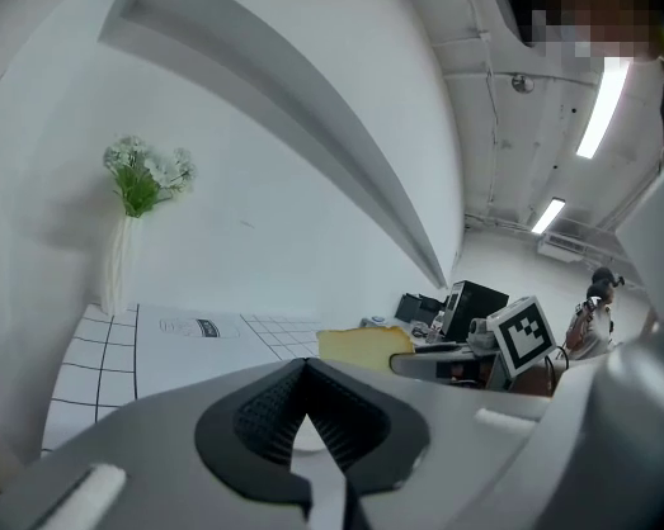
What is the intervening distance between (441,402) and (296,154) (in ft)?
2.164

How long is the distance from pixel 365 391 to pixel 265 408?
0.143 feet

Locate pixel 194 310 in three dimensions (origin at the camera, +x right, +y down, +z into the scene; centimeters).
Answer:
(-36.9, 12.2, 43.4)

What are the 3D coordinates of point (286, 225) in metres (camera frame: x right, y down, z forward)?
(-0.145, -0.130, 0.596)

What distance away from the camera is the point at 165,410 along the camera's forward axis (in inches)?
1.71

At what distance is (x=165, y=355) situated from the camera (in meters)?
0.243

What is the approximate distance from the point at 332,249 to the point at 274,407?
0.712 meters

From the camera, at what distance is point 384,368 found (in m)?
0.244

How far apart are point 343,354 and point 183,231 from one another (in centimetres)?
45.0

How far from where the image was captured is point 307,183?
61.5 cm

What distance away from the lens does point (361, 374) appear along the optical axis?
9.0 cm

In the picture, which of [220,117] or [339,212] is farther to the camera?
[339,212]

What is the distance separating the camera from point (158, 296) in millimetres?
358

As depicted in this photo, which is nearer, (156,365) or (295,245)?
(156,365)

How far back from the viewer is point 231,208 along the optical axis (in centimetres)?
46.0

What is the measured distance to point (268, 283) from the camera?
59.7cm

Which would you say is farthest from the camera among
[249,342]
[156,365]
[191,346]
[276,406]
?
[249,342]
